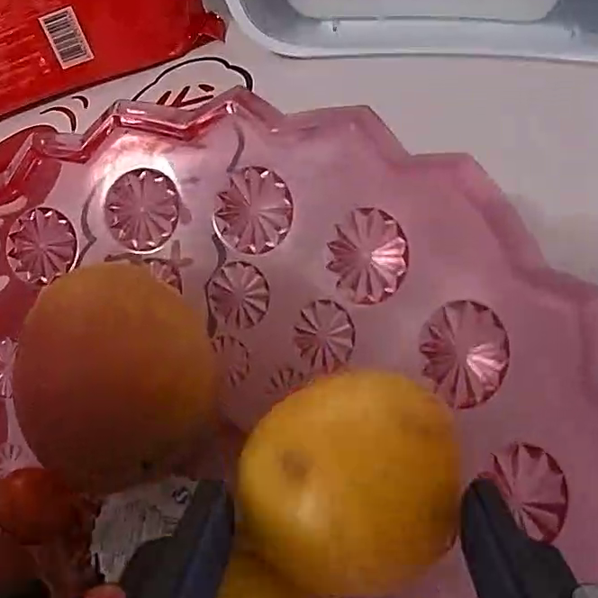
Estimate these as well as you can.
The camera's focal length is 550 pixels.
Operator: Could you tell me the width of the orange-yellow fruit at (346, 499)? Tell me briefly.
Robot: 1.8 inches
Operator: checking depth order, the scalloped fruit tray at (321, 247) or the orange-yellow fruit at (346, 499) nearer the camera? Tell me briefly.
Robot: The orange-yellow fruit is the nearer one.
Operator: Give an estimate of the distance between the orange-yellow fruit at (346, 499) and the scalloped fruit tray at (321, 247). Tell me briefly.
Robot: That's roughly 3.7 inches.
